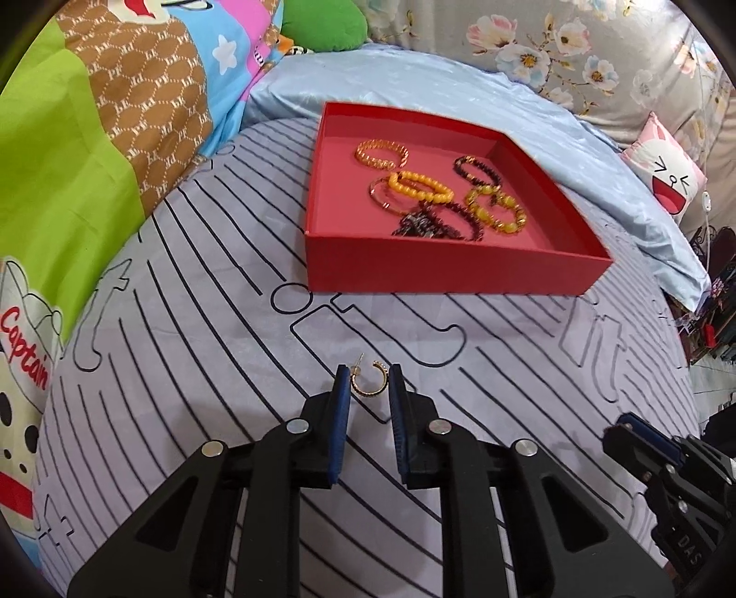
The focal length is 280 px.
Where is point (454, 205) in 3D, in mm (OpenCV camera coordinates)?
(79, -86, 241)

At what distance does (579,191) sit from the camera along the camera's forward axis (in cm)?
34.2

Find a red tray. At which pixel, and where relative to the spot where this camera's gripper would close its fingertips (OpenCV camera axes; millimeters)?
[460,275], offset (57, -49, 37)

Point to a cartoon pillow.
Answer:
(668,180)

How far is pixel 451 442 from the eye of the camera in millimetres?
68

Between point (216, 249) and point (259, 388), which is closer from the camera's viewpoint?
point (259, 388)

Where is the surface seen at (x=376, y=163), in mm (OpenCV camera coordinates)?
(9, -138, 266)

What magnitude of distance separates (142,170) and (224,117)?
187mm

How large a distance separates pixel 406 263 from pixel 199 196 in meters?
0.198

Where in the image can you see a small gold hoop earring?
(370,380)

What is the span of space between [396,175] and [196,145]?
0.748 feet

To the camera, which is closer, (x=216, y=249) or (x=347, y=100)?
(x=216, y=249)

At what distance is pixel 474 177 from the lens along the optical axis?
0.918 ft

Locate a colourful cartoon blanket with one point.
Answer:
[91, 137]

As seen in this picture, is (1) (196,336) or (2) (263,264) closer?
(1) (196,336)

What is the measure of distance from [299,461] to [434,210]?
224 millimetres

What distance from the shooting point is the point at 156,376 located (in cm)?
12.4

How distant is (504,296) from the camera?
0.192 m

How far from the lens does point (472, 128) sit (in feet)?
0.975

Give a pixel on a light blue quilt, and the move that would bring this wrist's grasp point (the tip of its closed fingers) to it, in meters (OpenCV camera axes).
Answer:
(460, 92), offset (0.198, -0.477, 0.332)

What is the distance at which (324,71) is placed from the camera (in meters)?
0.403

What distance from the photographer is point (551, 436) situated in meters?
0.136
